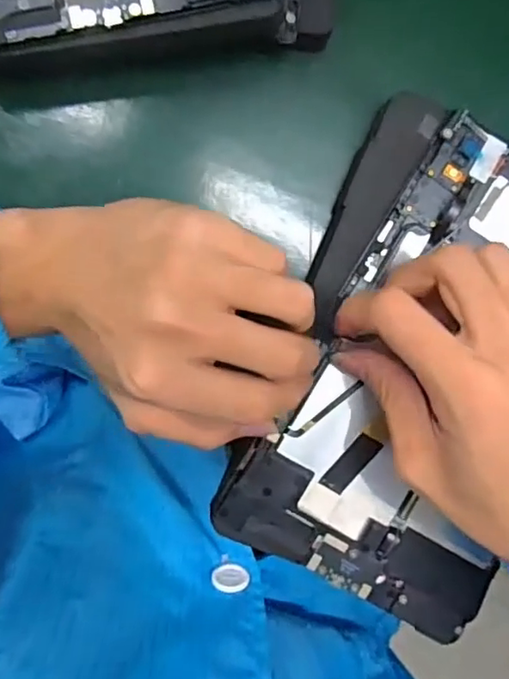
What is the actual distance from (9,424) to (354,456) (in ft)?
0.893

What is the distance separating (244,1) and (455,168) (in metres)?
0.129

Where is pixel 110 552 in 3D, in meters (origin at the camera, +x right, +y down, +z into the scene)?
(-0.071, 0.106, 0.301)

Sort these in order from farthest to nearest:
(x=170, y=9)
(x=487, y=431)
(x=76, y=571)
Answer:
1. (x=76, y=571)
2. (x=170, y=9)
3. (x=487, y=431)

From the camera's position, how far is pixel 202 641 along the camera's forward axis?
0.263 meters

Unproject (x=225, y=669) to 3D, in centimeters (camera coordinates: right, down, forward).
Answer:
(-1.1, 13.8, 25.0)

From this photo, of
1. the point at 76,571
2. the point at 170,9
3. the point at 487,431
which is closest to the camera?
the point at 487,431

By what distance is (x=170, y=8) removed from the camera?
0.243 metres

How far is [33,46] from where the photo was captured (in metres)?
0.251

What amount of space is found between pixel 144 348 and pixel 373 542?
16.6 centimetres

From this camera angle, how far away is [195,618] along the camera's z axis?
280mm

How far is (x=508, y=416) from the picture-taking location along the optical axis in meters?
0.216

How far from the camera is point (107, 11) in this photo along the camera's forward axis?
0.243 meters

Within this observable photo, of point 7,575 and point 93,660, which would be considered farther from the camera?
point 7,575

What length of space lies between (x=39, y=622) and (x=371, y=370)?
17.3 centimetres

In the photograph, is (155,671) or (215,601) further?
(215,601)

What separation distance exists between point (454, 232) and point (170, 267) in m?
0.151

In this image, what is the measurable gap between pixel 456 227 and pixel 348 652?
248 millimetres

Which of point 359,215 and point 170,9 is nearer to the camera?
point 170,9

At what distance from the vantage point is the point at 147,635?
256 millimetres

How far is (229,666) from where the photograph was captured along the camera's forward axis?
252 mm

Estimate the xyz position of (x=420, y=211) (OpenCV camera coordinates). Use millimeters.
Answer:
(85, -66, 281)

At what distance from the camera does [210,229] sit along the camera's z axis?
23.0 cm
